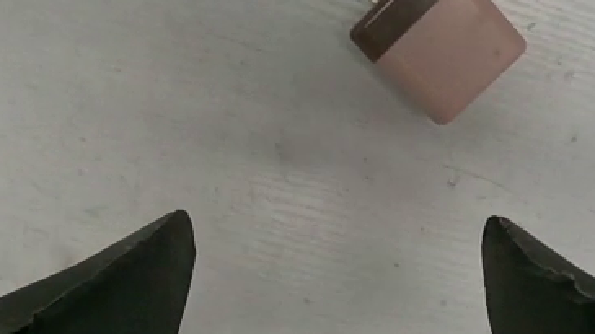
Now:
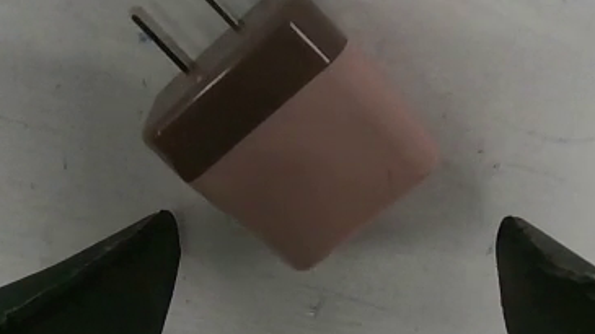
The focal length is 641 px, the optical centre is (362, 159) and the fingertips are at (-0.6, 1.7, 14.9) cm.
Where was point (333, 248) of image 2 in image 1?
[463, 107]
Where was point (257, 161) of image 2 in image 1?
[411, 49]
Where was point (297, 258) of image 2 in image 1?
[438, 117]
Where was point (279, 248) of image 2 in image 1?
[426, 109]
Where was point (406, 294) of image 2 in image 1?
[518, 173]
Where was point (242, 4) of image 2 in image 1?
out of view
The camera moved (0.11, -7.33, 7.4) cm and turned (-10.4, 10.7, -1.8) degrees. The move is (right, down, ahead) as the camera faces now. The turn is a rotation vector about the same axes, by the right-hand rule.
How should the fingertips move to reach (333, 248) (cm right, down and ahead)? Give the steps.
Same point in image 1: (463, 107)
Lens distortion: small
With the camera's turn undone = (463, 107) rotated by (10.4, -10.7, 1.8) degrees = (347, -11)
Parallax in y = -11 − 248 = -259 px
Pixels from centre = -11 − 159 = -170 px
Depth = (focal length × move down − pixels from centre × move ahead) ÷ parallax = (641 × (-7.33) − (-170) × 7.4) ÷ (-259) = (-4698.53 − (-1258)) ÷ (-259) = -3440.53 ÷ (-259) = 13.3 cm
Right of the camera = (x − centre x) × depth ÷ focal length = (333 − 362) × 13.3 ÷ 641 = -0.6 cm
Down from the camera = (y − centre y) × depth ÷ focal length = (248 − 159) × 13.3 ÷ 641 = 1.8 cm
From the fingertips = (right, down, depth) − fingertips = (-0.6, 1.8, 13.3) − (-0.6, 1.7, 14.9) = (0.0, 0.1, -1.6) cm
Would the fingertips close on that exact spot? maybe
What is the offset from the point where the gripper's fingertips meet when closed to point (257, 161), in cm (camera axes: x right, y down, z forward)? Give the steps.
Same point in image 1: (411, 49)
Lens distortion: small
With the camera's turn undone = (411, 49) rotated by (10.4, -10.7, 1.8) degrees = (296, -77)
Parallax in y = -77 − 161 = -238 px
Pixels from centre = -77 − 159 = -236 px
Depth = (focal length × move down − pixels from centre × move ahead) ÷ parallax = (641 × (-7.33) − (-236) × 7.4) ÷ (-238) = (-4698.53 − (-1746.4)) ÷ (-238) = -2952.13 ÷ (-238) = 12.4 cm
Right of the camera = (x − centre x) × depth ÷ focal length = (257 − 362) × 12.4 ÷ 641 = -2.0 cm
Down from the camera = (y − centre y) × depth ÷ focal length = (161 − 159) × 12.4 ÷ 641 = 0.0 cm
From the fingertips = (right, down, depth) − fingertips = (-2.0, 0.0, 12.4) − (-0.6, 1.7, 14.9) = (-1.4, -1.7, -2.5) cm
Would the fingertips close on that exact spot? no
